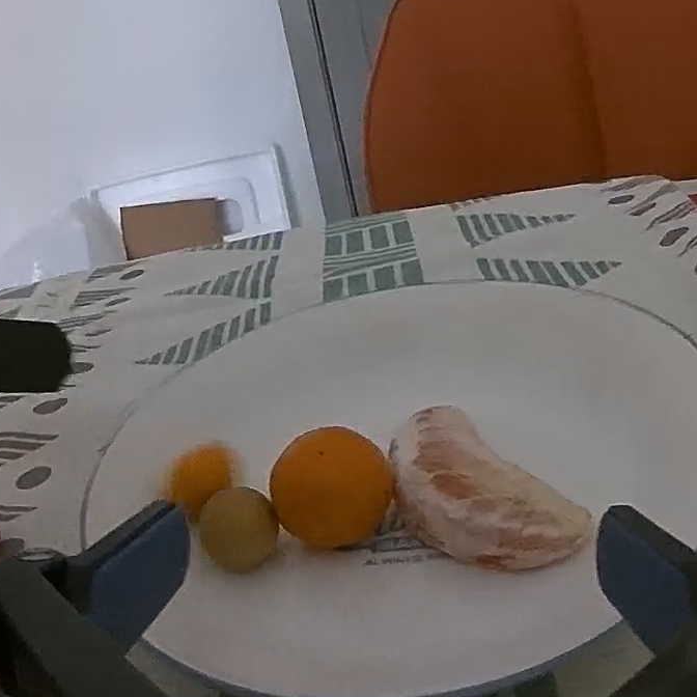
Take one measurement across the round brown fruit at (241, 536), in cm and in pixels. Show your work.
Real size ~ 2.5 cm
Edge pixels: (219, 491), (257, 567)
Size in pixels = sqrt((257 - 219)**2 + (567 - 491)**2) = 85 px
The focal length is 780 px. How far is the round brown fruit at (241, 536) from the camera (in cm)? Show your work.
Depth = focal length * real size / size in pixels = 780 * 2.5 / 85 = 22.9 cm
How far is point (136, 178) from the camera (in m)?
1.702
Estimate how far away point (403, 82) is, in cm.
69.3
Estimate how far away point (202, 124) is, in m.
1.653
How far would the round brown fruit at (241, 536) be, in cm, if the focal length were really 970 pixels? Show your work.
Depth = focal length * real size / size in pixels = 970 * 2.5 / 85 = 28.5 cm
